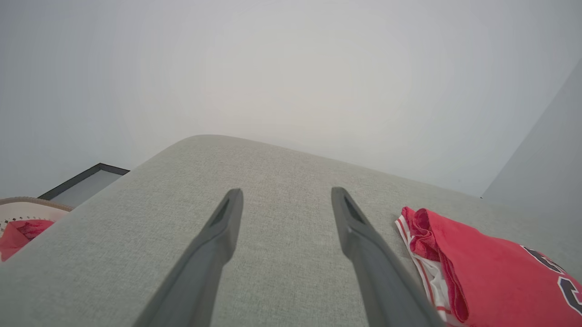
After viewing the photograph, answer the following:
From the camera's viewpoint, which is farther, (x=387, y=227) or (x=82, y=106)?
(x=82, y=106)

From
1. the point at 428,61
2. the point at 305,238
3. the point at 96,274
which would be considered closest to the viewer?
the point at 96,274

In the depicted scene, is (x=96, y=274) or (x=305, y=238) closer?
(x=96, y=274)

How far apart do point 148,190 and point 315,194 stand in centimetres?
23.9

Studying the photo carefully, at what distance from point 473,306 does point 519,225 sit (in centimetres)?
31.5

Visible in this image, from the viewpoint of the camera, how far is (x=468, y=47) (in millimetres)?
526

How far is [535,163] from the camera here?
1.959ft

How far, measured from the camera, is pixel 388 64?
0.570 meters

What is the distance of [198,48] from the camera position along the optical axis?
62.0cm

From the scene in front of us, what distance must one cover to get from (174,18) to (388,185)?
683 millimetres

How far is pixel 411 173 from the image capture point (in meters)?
0.706

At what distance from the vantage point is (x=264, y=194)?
0.326 metres

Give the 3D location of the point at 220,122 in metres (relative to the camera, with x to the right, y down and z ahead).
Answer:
(-0.226, -0.110, 0.714)

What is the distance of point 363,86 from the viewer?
0.605 m

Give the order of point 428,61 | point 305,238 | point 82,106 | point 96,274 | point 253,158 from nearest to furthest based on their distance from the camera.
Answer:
1. point 96,274
2. point 305,238
3. point 253,158
4. point 428,61
5. point 82,106

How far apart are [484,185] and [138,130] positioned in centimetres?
117.4

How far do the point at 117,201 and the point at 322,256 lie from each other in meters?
0.265

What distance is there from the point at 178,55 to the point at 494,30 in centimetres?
81.9

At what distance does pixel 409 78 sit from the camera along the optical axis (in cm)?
58.0

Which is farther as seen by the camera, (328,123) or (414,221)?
(328,123)

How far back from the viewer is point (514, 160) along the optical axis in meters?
0.636

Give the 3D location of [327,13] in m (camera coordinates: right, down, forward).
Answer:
(0.087, -0.348, 0.530)

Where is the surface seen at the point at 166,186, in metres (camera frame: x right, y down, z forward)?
(-0.178, 0.043, 0.315)
